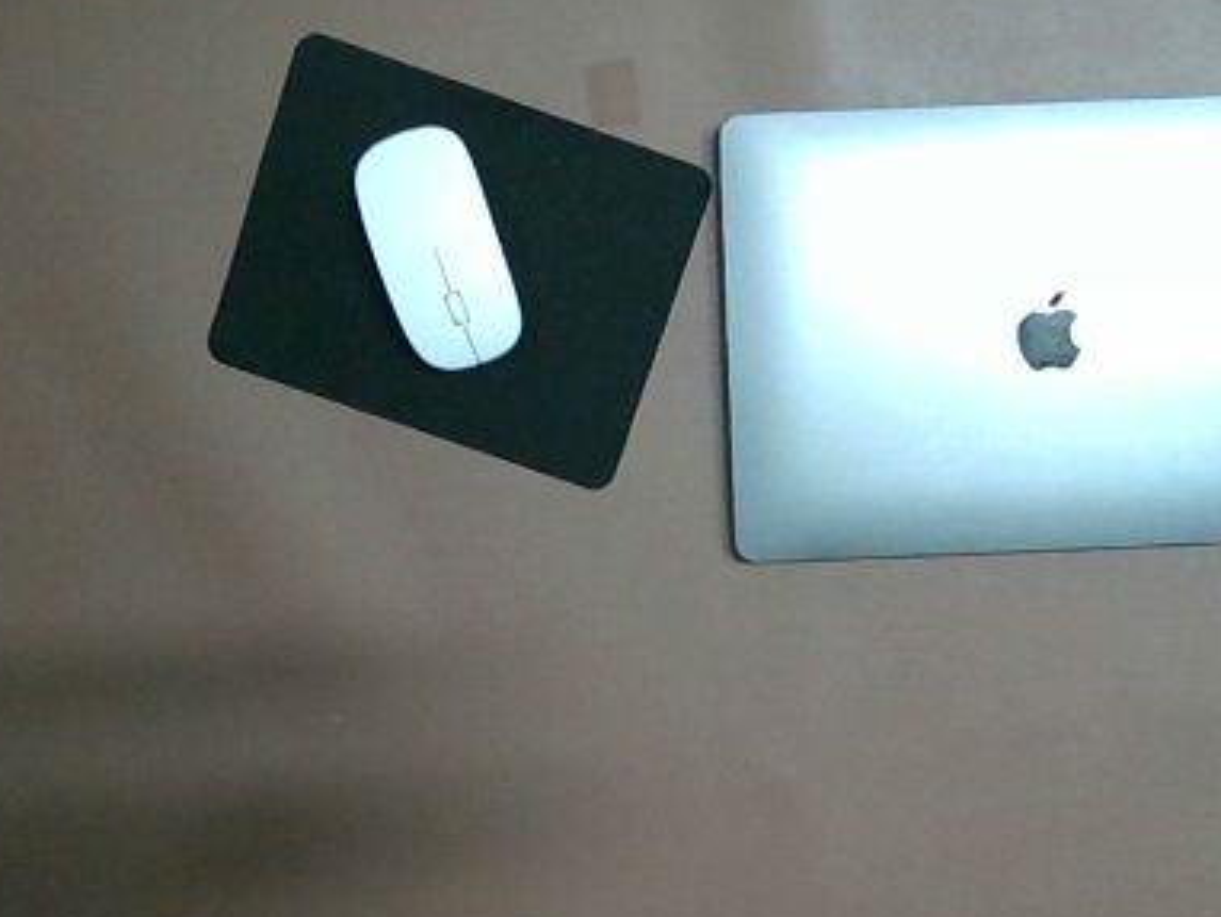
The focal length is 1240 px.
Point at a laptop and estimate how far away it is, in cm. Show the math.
Location: (1062, 321)
Edges: (1038, 107), (1055, 547)
Apparent size = sqrt((1055 - 1038)^2 + (547 - 107)^2) = 440 px
True size: about 20.8 cm
Depth = focal length * true size / apparent size = 1240 * 20.8 / 440 = 58.6 cm
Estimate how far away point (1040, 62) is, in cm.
57.9
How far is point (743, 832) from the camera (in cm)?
62.9
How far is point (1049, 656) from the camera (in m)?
0.62
